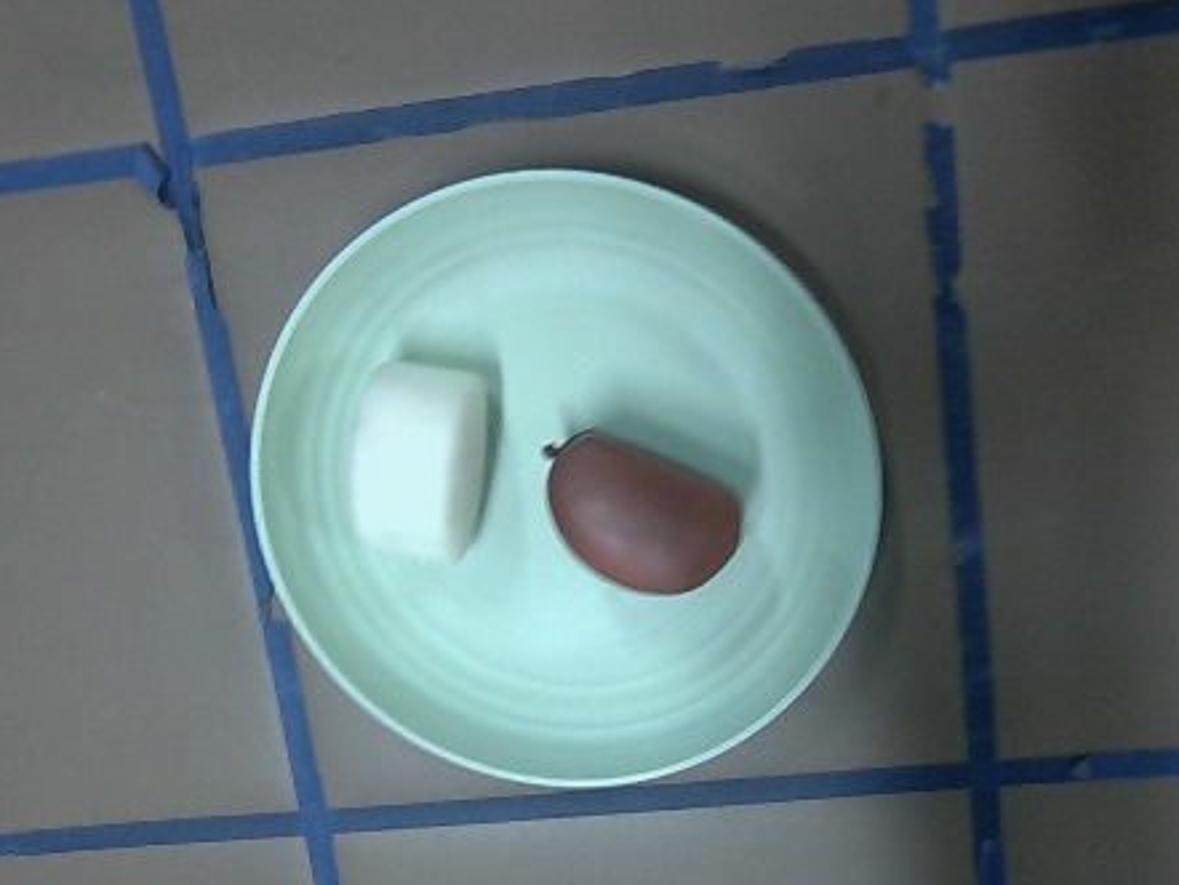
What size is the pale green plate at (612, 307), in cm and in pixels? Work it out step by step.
Real size ~ 18.6 cm
Edge pixels: (254, 478), (878, 478)
Apparent size = 878 - 254 = 624 px
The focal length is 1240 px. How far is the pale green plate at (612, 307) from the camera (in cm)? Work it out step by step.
Depth = focal length * real size / apparent size = 1240 * 18.6 / 624 = 37.0 cm
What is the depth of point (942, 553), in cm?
36.9
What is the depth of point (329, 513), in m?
0.383
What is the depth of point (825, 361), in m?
0.349
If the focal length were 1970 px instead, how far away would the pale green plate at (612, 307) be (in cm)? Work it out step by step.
Depth = focal length * real size / apparent size = 1970 * 18.6 / 624 = 58.7 cm
